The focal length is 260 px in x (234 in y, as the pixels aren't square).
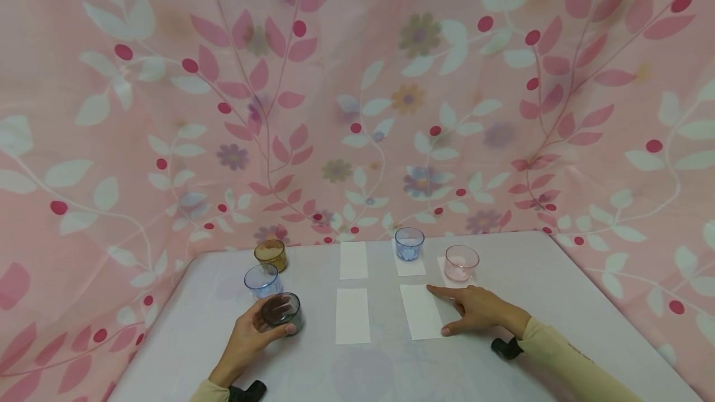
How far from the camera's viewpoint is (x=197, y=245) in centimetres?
71.5

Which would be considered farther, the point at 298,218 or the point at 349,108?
the point at 298,218

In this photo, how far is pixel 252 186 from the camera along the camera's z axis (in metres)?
0.596

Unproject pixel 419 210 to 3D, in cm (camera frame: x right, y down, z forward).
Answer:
(15.8, 2.6, 69.3)

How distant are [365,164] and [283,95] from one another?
238 mm

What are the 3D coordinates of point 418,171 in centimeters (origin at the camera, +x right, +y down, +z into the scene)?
(14.0, -7.8, 62.5)

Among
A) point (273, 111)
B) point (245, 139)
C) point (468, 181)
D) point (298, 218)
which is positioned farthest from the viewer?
point (298, 218)

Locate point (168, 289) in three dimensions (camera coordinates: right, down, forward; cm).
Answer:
(-45.6, 23.3, 62.1)

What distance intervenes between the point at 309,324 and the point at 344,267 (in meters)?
0.169

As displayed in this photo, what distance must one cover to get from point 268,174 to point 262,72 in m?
0.219

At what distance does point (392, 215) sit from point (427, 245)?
5.37 inches

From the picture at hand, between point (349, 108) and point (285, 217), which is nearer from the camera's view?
point (349, 108)

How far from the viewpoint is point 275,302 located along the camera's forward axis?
531 mm

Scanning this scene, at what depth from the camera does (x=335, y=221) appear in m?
0.713

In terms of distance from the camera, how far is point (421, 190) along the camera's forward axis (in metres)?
0.657

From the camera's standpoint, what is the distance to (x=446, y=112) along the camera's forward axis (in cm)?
53.9

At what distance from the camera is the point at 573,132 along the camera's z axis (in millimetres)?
560

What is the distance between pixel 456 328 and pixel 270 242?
1.616ft

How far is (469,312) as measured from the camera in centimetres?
50.4

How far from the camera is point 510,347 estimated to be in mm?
456

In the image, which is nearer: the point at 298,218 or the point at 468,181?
the point at 468,181

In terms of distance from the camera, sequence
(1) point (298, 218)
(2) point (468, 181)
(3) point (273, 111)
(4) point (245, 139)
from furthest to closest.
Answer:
(1) point (298, 218), (2) point (468, 181), (4) point (245, 139), (3) point (273, 111)

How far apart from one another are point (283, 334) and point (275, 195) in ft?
1.060
